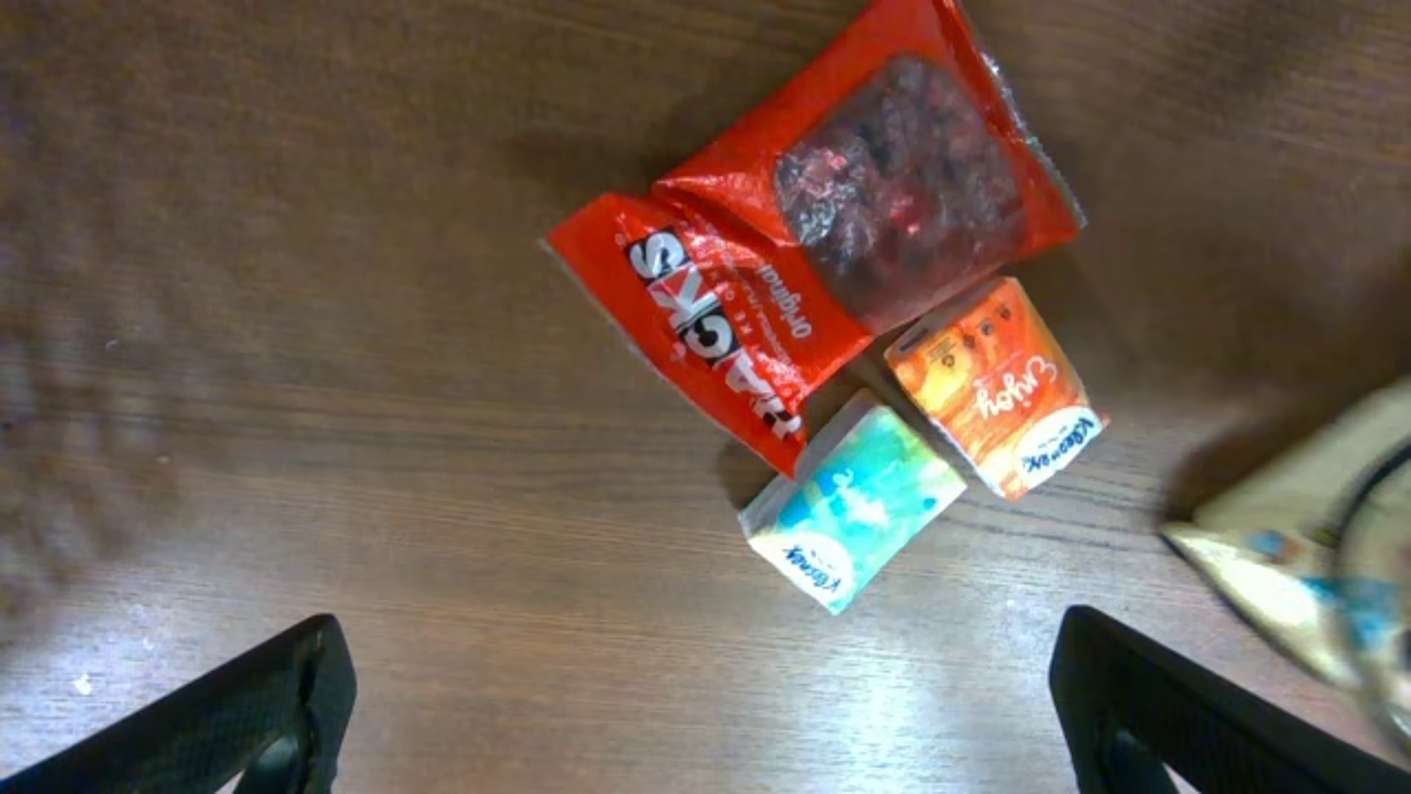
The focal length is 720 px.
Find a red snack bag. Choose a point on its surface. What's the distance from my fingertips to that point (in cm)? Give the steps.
Where the fingertips would meet: pixel (700, 651), depth ~ 9.5 cm
Red snack bag: pixel (874, 188), depth ~ 23.2 cm
Ahead = object depth - fingertip depth = 23.2 - 9.5 = 13.7 cm
Right of the fingertips ~ 5.5 cm
Down from the fingertips ~ -10.2 cm
Distance = sqrt(ahead**2 + right**2 + down**2) = sqrt(13.7**2 + 5.5**2 + (-10.2)**2) = 17.9 cm
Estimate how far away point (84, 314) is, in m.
0.248
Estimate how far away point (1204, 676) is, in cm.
7.3
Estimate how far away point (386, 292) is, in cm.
25.7
